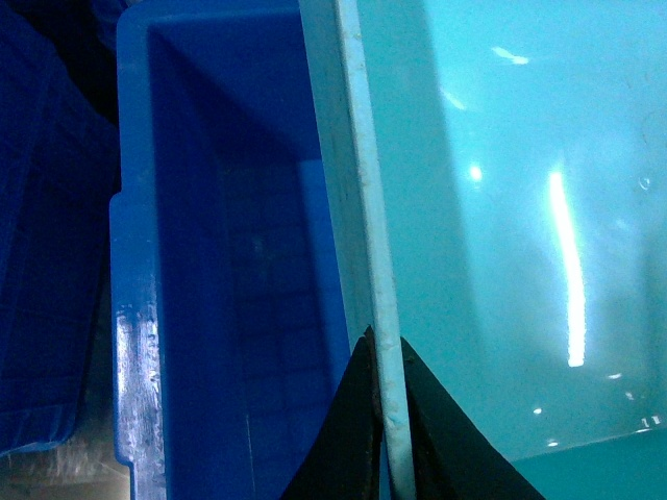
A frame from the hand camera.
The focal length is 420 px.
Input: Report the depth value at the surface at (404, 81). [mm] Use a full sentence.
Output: The camera sees the surface at (404, 81) at a depth of 180 mm.
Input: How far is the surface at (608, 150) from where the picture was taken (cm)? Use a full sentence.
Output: In camera coordinates, the surface at (608, 150) has a depth of 19.6 cm.
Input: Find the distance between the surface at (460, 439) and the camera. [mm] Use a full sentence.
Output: Measured from the camera, the surface at (460, 439) is 68 mm away.
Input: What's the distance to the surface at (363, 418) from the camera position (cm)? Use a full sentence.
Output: The estimated depth of the surface at (363, 418) from the camera is 7.1 cm.
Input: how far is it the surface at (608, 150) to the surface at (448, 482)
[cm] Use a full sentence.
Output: distance from the surface at (608, 150) to the surface at (448, 482) is roughly 19.1 cm
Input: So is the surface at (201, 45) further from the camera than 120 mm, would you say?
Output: yes
